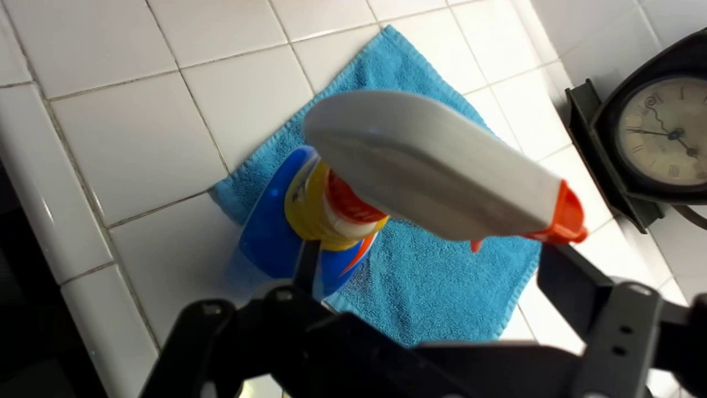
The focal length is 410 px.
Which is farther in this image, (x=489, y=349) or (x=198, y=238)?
(x=198, y=238)

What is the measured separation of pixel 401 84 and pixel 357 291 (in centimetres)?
23.4

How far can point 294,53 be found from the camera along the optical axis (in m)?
0.414

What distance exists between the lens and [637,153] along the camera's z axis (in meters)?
0.500

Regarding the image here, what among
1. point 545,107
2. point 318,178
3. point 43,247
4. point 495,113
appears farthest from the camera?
point 545,107

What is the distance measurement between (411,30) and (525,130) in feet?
0.633

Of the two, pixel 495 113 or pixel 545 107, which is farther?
pixel 545 107

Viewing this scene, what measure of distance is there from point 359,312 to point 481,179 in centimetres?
28.6

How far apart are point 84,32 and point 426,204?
1.164 feet

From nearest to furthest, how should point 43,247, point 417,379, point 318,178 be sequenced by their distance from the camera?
point 417,379 < point 318,178 < point 43,247

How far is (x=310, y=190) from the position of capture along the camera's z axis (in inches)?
7.24

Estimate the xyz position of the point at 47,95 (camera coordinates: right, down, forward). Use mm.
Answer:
(-242, -83, 317)

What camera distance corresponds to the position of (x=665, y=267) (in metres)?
0.576

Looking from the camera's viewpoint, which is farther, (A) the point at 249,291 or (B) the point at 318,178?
(A) the point at 249,291

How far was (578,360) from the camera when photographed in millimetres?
80

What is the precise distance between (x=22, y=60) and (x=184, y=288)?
216 millimetres

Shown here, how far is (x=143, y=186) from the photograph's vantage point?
0.331m

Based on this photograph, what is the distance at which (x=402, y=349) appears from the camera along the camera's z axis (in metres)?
0.087

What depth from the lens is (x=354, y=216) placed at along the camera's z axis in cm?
16.3

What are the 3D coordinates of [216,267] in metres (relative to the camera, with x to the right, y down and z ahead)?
(-0.117, 0.055, 0.340)

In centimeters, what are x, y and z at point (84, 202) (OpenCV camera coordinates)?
(-20.9, 0.0, 31.1)

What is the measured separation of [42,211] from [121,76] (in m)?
0.125

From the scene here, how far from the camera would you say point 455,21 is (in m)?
0.513
